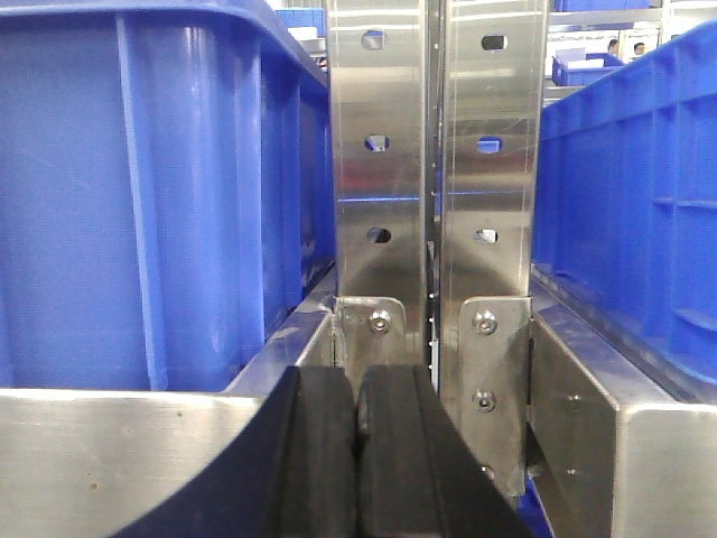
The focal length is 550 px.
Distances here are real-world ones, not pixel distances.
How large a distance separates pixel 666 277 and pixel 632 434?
128 millimetres

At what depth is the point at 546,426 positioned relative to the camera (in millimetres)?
290

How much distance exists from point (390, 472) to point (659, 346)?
27.2 centimetres

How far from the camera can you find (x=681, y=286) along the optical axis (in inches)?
10.92

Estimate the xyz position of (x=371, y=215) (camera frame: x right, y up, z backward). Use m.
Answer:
(0.015, 0.015, -0.296)

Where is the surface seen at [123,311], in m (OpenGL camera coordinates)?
(-0.089, -0.028, -0.226)

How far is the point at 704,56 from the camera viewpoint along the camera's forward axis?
249 millimetres

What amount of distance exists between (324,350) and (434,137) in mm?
126

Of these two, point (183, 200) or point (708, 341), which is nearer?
point (183, 200)

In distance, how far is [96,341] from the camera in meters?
0.23

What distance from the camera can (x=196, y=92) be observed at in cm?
21.2

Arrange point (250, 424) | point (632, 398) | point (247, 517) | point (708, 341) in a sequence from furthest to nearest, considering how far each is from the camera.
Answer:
1. point (708, 341)
2. point (632, 398)
3. point (250, 424)
4. point (247, 517)

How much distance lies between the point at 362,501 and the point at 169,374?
6.86 inches

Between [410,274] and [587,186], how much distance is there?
188mm

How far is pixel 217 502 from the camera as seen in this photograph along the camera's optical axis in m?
0.07

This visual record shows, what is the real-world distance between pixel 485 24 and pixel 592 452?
7.77 inches

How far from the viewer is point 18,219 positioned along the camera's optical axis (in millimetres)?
222

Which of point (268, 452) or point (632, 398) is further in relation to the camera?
point (632, 398)

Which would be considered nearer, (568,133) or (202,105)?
(202,105)

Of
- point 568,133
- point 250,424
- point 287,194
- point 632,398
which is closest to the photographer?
point 250,424

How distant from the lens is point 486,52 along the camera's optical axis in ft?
0.90

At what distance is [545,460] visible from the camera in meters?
0.31

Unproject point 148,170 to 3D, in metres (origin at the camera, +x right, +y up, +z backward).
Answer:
(-0.076, 0.028, -0.216)
